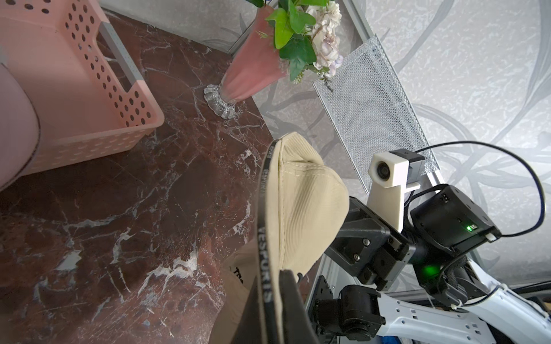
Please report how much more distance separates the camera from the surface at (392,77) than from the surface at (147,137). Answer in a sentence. Behind the surface at (147,137), at a greater camera distance, sits the surface at (392,77), by 0.206 m.
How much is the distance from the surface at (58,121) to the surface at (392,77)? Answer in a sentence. From the surface at (58,121) to the surface at (392,77) it is 0.685 m.
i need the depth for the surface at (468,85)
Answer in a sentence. Looking through the camera, the surface at (468,85) is about 0.502 m away.
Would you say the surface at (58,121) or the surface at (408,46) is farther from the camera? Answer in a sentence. Of the pair the surface at (58,121) and the surface at (408,46), the one farther out is the surface at (408,46).
